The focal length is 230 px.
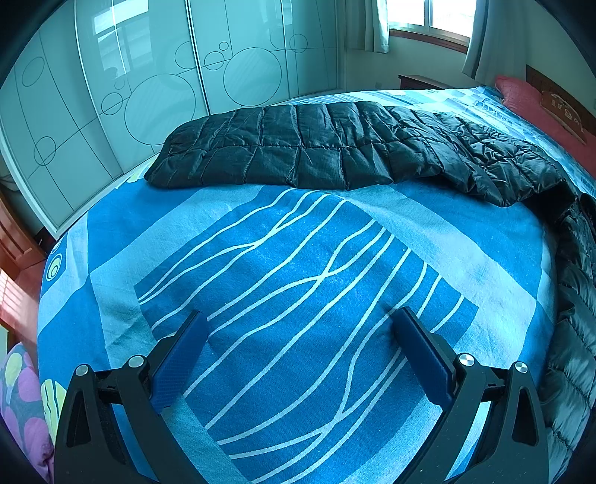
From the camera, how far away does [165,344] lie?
0.251 feet

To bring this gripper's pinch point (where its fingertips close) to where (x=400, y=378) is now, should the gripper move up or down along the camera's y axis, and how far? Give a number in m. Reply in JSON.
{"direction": "down", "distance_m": 0.025}

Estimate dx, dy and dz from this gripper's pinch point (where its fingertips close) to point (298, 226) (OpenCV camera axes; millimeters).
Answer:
(-1, -50, 14)

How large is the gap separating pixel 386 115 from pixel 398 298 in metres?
0.210

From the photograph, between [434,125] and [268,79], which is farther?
[268,79]

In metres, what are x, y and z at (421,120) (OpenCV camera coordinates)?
(0.152, -0.163, 0.223)

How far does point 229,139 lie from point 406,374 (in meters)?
0.234

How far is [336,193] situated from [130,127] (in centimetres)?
172.3

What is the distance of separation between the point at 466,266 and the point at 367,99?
337 millimetres

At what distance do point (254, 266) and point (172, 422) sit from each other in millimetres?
99

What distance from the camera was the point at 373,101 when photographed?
316mm

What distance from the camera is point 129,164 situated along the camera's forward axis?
1.274m

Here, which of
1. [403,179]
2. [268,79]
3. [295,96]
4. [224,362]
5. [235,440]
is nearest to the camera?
[235,440]

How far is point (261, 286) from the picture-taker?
0.390 feet

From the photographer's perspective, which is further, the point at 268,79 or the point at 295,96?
the point at 295,96

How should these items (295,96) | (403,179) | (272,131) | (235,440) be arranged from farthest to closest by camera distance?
(295,96) → (272,131) → (403,179) → (235,440)

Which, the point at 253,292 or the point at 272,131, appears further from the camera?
the point at 272,131

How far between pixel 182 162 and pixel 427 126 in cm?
26.7

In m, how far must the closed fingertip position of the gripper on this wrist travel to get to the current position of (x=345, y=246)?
0.046

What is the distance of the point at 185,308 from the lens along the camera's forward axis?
0.368ft

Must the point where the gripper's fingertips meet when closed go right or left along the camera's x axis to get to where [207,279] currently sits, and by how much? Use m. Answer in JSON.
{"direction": "left", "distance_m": 0.053}

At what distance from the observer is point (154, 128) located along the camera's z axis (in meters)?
1.232

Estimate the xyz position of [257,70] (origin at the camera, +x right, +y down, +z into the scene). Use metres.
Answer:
(-0.342, -1.451, 1.393)

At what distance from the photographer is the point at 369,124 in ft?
0.651

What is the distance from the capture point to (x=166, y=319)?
4.23 inches

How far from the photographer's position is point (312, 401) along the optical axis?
83 millimetres

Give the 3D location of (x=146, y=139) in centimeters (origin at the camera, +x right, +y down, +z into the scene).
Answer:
(-112.9, -80.8, 123.9)
